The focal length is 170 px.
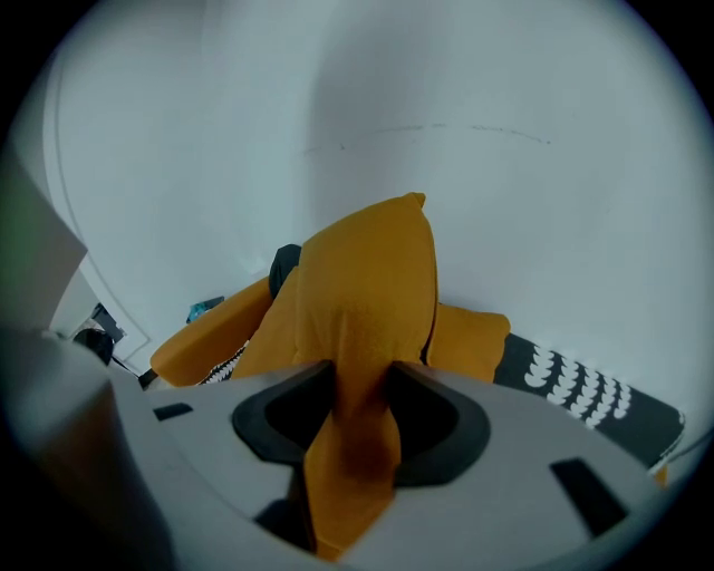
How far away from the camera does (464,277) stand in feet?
0.85

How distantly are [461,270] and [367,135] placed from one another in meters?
0.28

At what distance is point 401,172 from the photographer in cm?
23.6

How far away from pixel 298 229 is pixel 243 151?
1.398ft

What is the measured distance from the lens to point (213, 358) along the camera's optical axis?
0.46m

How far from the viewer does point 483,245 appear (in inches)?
8.44

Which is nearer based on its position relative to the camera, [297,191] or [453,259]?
[453,259]

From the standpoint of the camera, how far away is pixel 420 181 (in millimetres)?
227

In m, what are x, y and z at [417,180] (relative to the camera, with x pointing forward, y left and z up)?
(0.228, -0.088, 0.156)

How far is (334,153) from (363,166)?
0.08 metres

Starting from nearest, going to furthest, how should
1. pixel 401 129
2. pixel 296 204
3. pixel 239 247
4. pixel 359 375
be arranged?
pixel 359 375, pixel 401 129, pixel 296 204, pixel 239 247

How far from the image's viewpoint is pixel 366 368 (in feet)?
0.33

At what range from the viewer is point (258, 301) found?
566 millimetres

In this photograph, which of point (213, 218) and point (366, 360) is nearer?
point (366, 360)

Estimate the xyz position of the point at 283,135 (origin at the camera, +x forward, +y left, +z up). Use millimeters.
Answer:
(337, 201, 384)

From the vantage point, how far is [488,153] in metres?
0.15

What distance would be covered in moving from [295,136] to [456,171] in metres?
0.38
